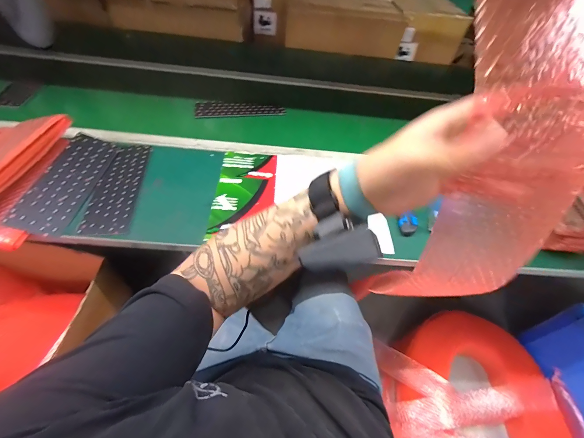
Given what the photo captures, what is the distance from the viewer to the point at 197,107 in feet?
2.867

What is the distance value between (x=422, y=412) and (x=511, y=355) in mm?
443

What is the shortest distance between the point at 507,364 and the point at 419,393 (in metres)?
0.381

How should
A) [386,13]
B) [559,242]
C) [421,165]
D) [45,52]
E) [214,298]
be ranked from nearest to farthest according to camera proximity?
1. [421,165]
2. [214,298]
3. [559,242]
4. [45,52]
5. [386,13]

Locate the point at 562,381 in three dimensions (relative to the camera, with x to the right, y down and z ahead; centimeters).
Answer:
(95.7, 57.6, 101.0)

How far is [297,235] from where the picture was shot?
0.920 feet

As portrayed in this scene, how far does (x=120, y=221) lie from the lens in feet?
1.927

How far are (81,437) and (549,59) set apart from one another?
0.382m

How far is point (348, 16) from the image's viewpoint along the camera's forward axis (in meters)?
1.231

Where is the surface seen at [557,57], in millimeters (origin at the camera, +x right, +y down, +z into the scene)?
(179, -109, 193)

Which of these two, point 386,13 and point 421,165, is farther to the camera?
point 386,13

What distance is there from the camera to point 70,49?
97.5 centimetres

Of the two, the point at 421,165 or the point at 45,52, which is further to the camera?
the point at 45,52

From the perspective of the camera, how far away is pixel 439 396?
0.984 meters

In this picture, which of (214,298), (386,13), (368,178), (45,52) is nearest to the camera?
(368,178)

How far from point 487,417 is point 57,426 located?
1.278 m

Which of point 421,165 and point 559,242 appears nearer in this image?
point 421,165

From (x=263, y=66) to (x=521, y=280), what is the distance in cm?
181.7

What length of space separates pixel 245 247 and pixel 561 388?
1.346 metres

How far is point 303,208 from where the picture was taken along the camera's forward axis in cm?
27.3

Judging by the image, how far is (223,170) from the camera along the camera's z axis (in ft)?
2.343

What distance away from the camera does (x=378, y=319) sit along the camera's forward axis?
4.076 feet

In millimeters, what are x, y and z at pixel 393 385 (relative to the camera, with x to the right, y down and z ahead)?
(384, 629, 1074)
